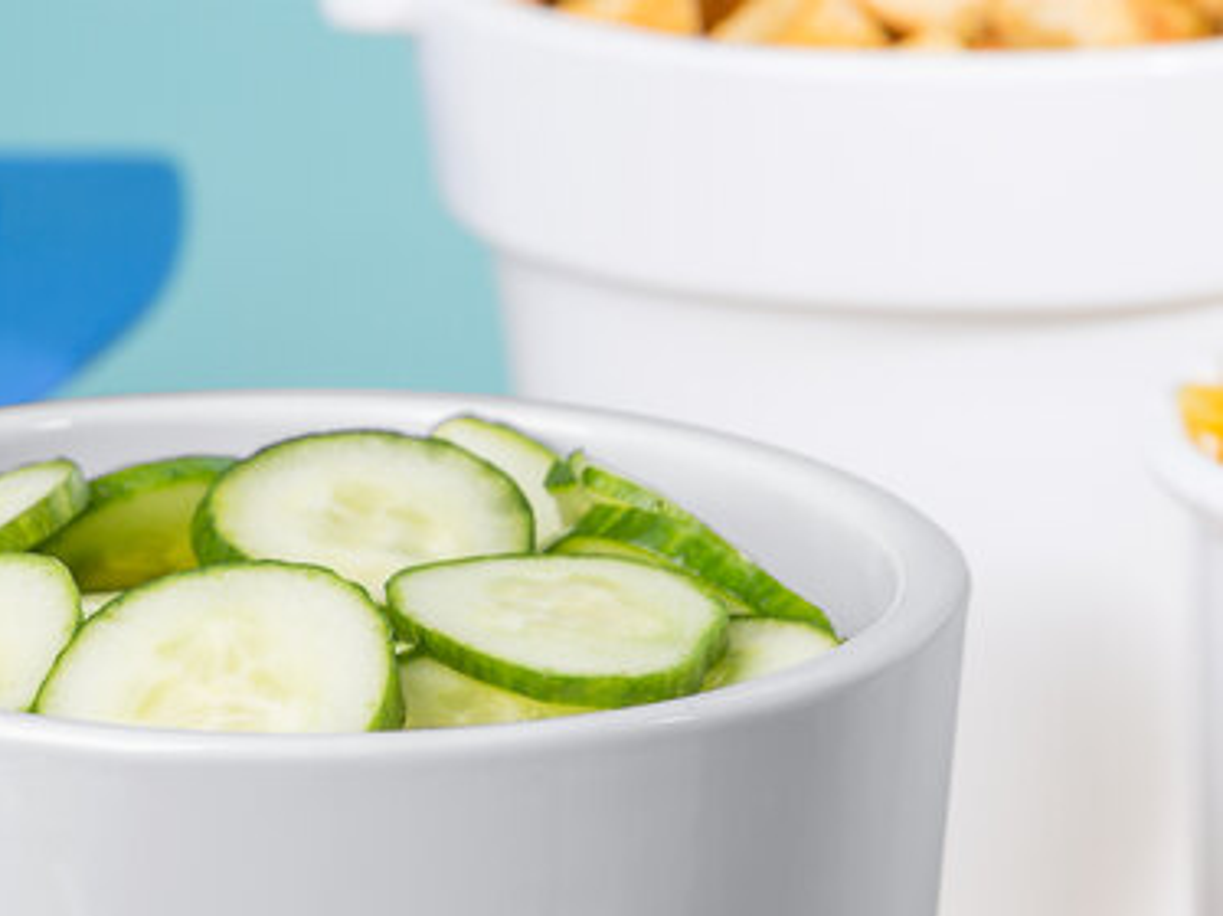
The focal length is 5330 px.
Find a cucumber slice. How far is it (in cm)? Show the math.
Location: (233, 655)
Opposite edges: (53, 669), (390, 649)
Apparent size = sqrt((390 - 53)^2 + (669 - 649)^2) = 338 px
True size ≈ 4.0 cm
Depth = focal length * true size / apparent size = 5330 * 4.0 / 338 = 63.1 cm
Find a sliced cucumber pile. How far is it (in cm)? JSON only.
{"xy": [305, 593], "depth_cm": 64.1}
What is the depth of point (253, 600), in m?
0.643
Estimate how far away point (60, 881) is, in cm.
61.7
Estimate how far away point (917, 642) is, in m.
0.642
